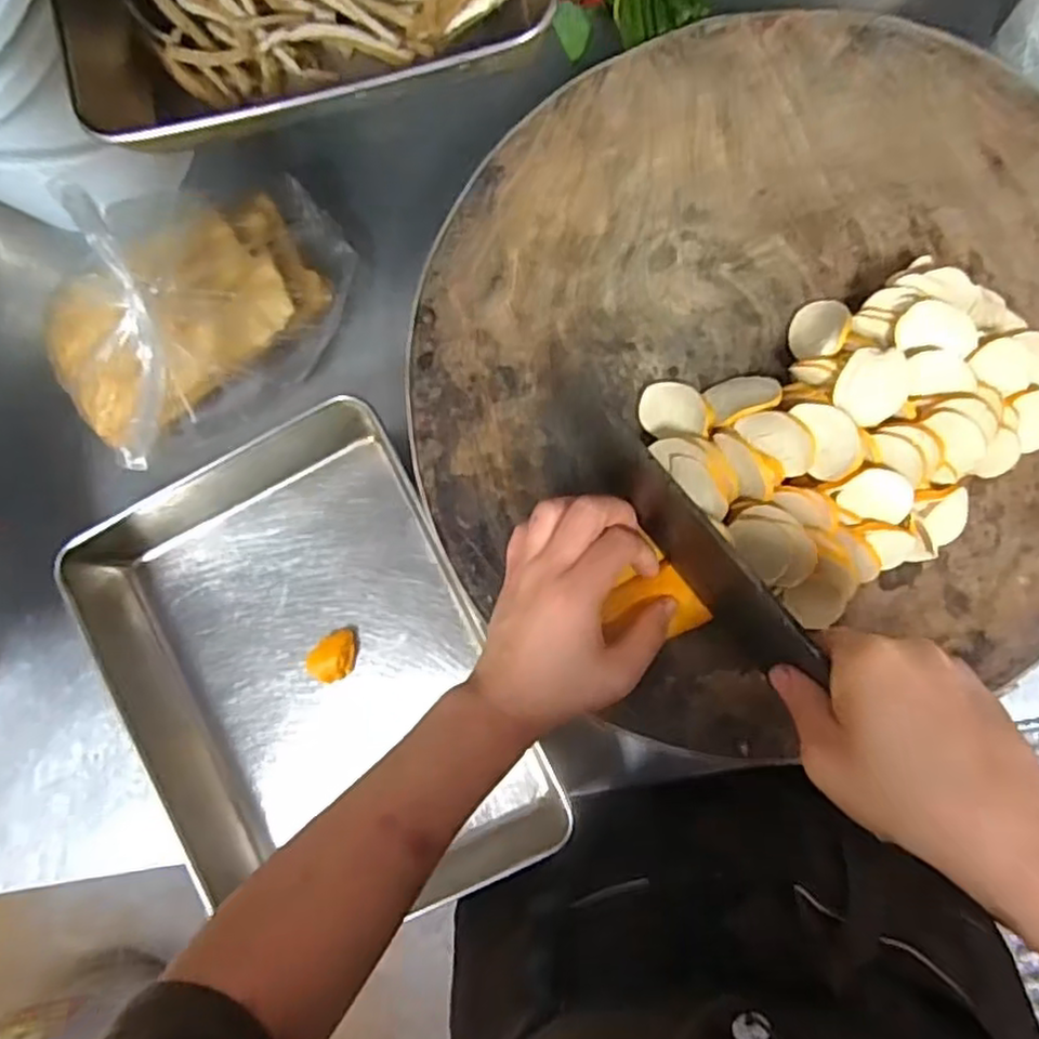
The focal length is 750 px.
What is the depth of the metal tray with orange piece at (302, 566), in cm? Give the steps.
Endpoints: (205, 465), (419, 913)
Real span ≈ 37.9 cm
Apparent span = √((419 − 205)² + (913 − 465)²) = 496 px
Depth = focal length × real span ÷ apparent span = 750 × 37.9 ÷ 496 = 57.3 cm
